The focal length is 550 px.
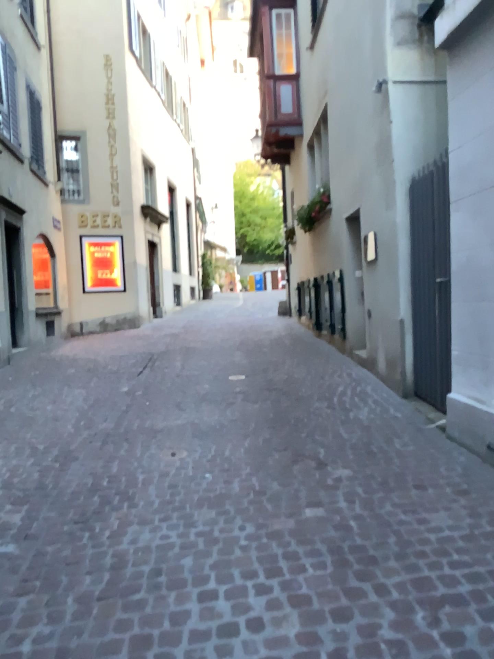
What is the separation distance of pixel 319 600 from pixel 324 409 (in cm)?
285

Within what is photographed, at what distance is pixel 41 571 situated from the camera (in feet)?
8.32

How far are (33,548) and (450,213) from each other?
3.38 m

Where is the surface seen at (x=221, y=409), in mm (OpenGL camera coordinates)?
(-226, -797, -4996)

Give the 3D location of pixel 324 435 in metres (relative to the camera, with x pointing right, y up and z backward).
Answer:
(0.61, -0.87, -4.23)

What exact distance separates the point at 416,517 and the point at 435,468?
68cm

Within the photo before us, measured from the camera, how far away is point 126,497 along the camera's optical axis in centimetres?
335

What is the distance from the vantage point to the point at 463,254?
12.2 ft

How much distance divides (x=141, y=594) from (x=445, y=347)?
2.93 metres

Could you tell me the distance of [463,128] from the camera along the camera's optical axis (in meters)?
3.62

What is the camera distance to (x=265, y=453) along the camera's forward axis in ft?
12.8

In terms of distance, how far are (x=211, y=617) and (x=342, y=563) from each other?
0.63 m

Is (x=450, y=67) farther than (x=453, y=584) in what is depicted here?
Yes

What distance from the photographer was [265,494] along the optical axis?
126 inches

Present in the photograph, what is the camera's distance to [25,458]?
3.98m

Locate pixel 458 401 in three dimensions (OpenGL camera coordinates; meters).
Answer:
(1.49, -0.56, -3.82)

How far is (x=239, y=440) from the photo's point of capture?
4184 mm

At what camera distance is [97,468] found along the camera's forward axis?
3.80 meters

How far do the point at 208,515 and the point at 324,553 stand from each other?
2.49ft
